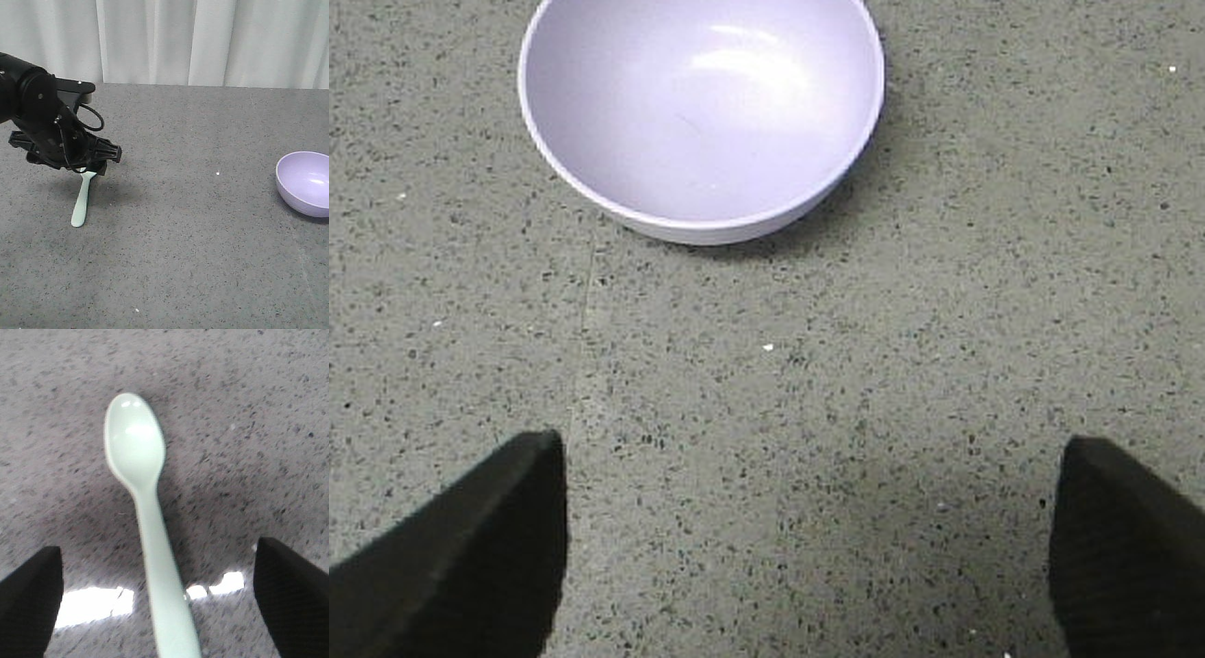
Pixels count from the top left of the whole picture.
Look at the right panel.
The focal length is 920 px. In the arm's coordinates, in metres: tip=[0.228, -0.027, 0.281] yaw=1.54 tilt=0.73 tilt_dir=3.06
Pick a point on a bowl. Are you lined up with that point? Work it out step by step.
Bowl: at (702, 78)
Going straight down, the gripper lands at: (771, 577)
Offset right in the picture ≈ -0.035 m
Offset up in the picture ≈ 0.200 m
Picture right, in the arm's axes = (cos(yaw), sin(yaw)) = (cos(1.54), sin(1.54)) = (0.031, 1.000)
Picture up, in the arm's axes = (-sin(yaw), cos(yaw)) = (-1.000, 0.031)
Move = offset right · picture right + offset up · picture up = -0.035 · (0.031, 1.000) + 0.200 · (-1.000, 0.031) = (-0.201, -0.029) m
New position = tip + move = (0.228, -0.027) + (-0.201, -0.029) = (0.027, -0.056) m
Length of the move = √((-0.201)² + (-0.029)²) = 0.203 m
Lined up (within 0.02 m)? 0.203 ≥ 0.02, so no
